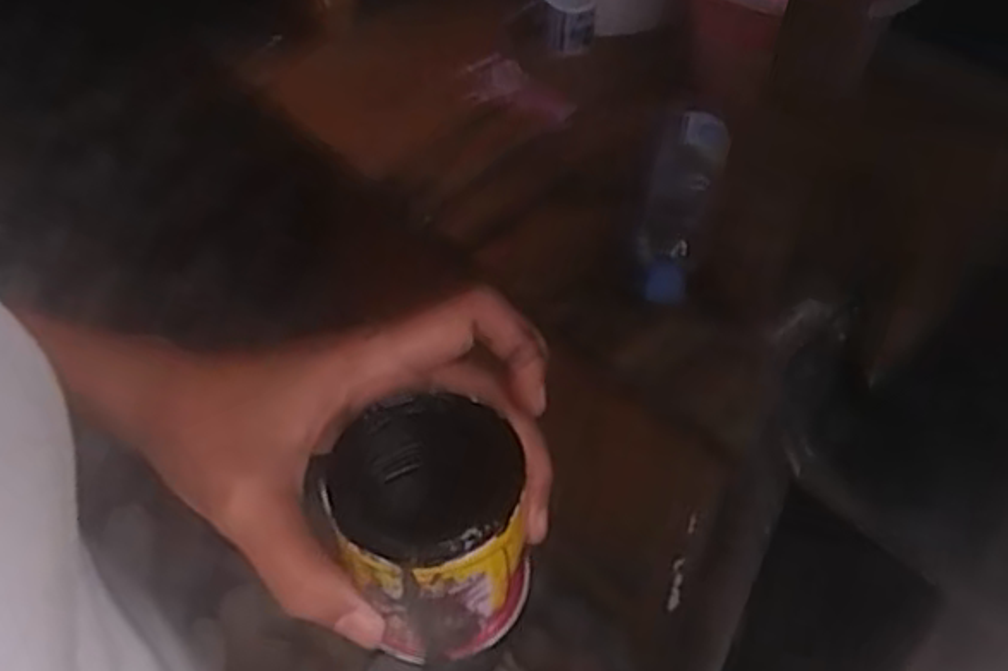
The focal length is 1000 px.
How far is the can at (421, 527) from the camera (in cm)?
30.0
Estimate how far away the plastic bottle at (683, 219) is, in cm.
89.0
